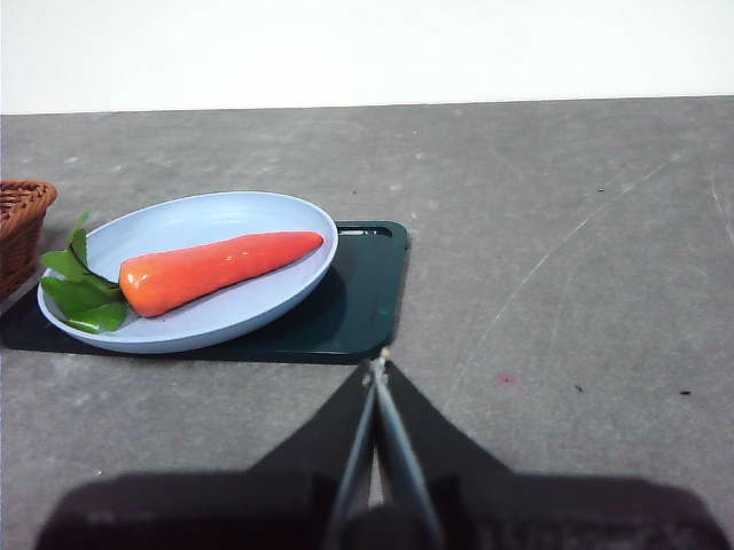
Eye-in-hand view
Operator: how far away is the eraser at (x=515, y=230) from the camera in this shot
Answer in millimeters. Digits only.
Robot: not in this picture
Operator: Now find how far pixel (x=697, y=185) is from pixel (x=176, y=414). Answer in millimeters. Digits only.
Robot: 451
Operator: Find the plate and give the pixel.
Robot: (x=254, y=219)
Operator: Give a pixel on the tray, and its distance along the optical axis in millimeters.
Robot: (x=367, y=288), 355 millimetres
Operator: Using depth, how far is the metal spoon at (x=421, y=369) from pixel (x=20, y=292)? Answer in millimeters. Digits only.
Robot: not in frame
